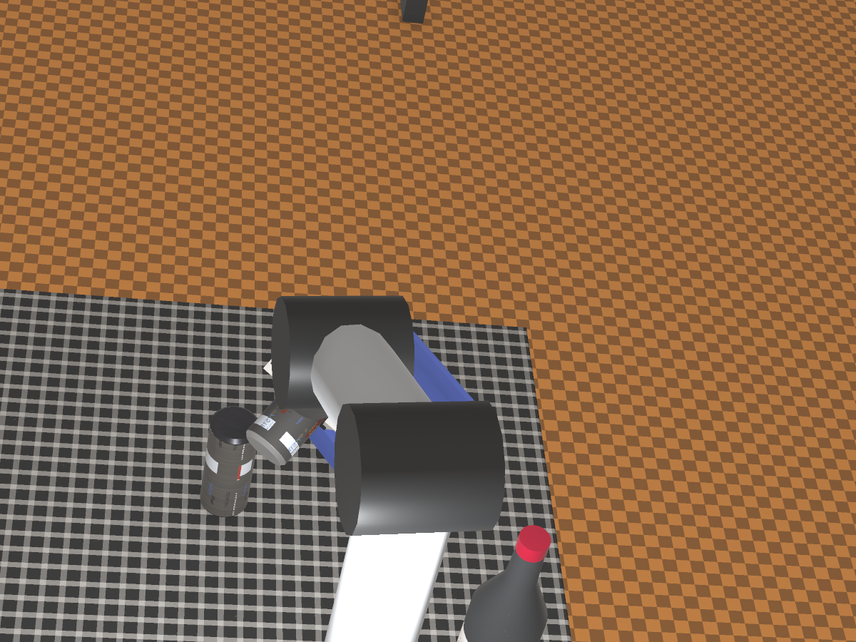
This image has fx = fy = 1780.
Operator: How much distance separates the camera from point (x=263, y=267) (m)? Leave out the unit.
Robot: 3.56
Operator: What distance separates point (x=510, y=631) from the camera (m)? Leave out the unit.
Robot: 1.69
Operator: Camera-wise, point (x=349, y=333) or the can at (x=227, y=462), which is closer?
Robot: point (x=349, y=333)
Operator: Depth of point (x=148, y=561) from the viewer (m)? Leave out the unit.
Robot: 1.91
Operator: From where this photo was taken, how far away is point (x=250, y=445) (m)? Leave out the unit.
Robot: 1.89
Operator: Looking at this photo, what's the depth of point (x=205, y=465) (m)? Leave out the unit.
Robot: 1.93
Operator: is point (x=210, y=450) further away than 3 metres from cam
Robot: nope
